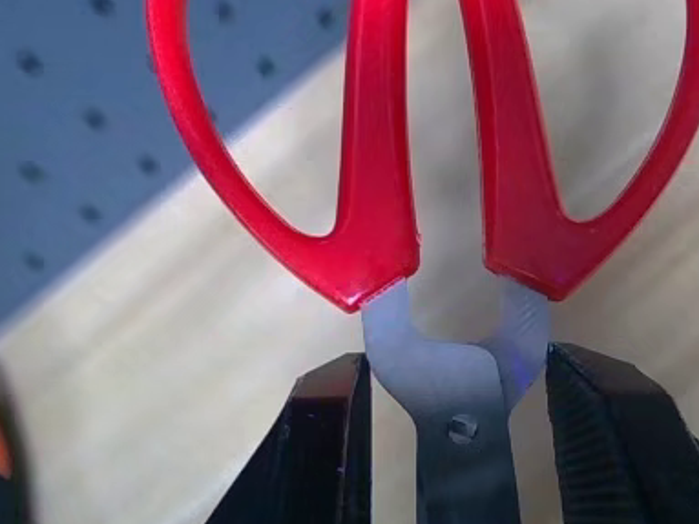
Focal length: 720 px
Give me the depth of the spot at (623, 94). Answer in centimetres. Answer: 19.7
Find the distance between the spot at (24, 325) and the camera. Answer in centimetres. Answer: 25.8
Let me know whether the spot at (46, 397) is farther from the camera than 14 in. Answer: no
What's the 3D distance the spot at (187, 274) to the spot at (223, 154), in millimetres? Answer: 137
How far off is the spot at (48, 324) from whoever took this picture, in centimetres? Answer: 25.3
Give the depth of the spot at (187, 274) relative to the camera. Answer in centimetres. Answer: 23.5
